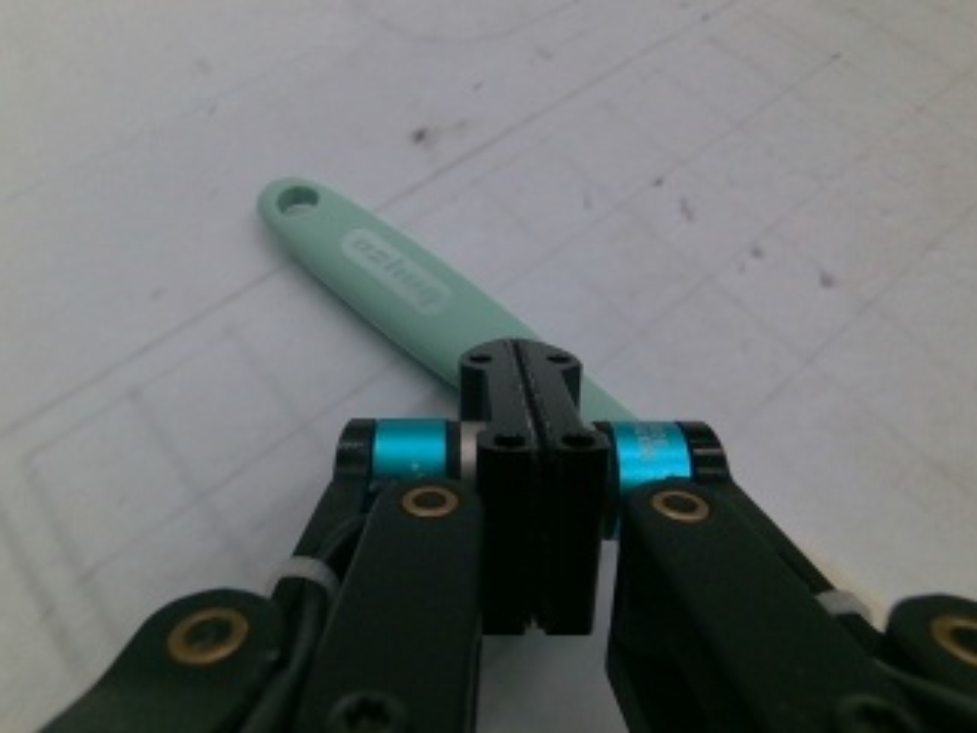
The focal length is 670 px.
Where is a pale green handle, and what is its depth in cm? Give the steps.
Location: (407, 291)
Edges: (362, 314), (415, 246)
Span in the image = √((415 - 362)² + (314 - 246)²) = 86 px
Actual span ≈ 1.7 cm
Depth = focal length × actual span / span in the image = 670 × 1.7 / 86 = 13.2 cm
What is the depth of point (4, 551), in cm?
10.3
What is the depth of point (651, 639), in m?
0.07
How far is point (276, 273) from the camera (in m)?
0.13
